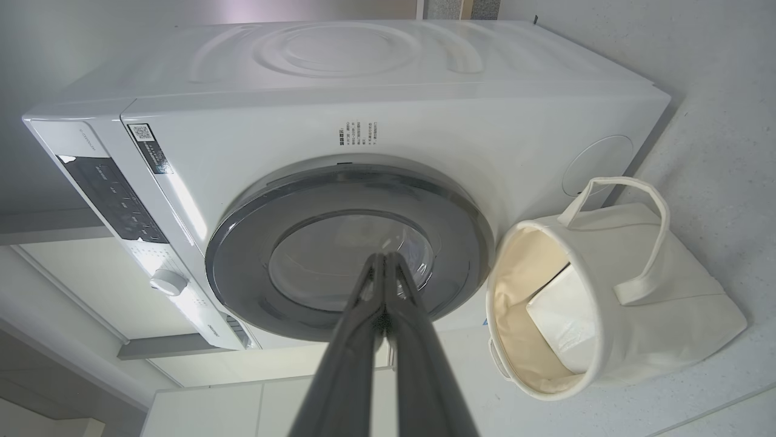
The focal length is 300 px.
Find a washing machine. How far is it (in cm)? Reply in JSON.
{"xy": [276, 149], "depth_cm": 36.7}
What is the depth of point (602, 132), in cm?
41.1
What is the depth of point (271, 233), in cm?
43.6
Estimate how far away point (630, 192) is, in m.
0.482
